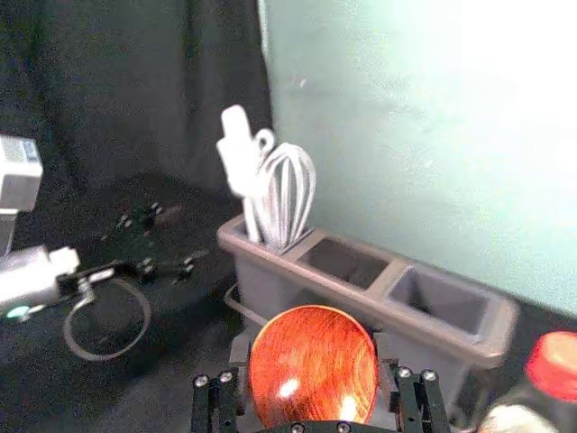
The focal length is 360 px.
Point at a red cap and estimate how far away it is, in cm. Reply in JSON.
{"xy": [552, 365], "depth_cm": 19.0}
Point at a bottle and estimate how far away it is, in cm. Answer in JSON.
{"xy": [539, 405], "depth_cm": 20.1}
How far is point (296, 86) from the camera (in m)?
0.849
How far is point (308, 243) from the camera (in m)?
0.303
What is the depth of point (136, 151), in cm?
80.6
